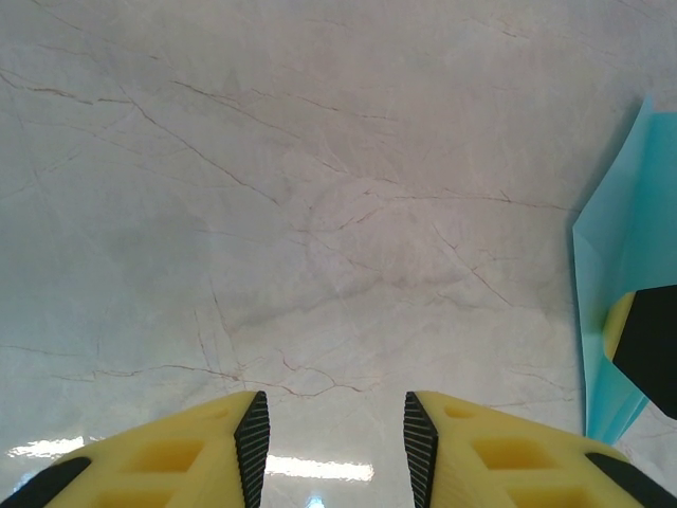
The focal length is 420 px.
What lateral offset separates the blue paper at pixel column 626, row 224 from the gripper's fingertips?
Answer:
166 mm to the right
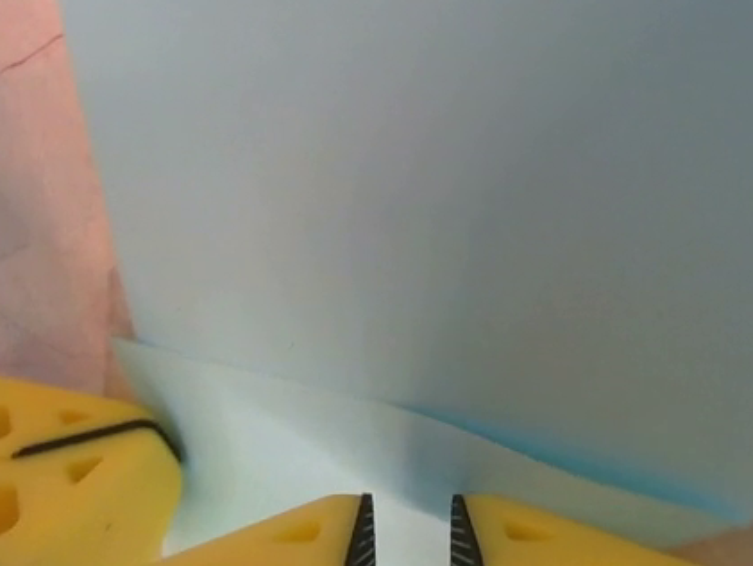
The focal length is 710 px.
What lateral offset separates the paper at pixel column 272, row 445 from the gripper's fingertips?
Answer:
22 mm to the left
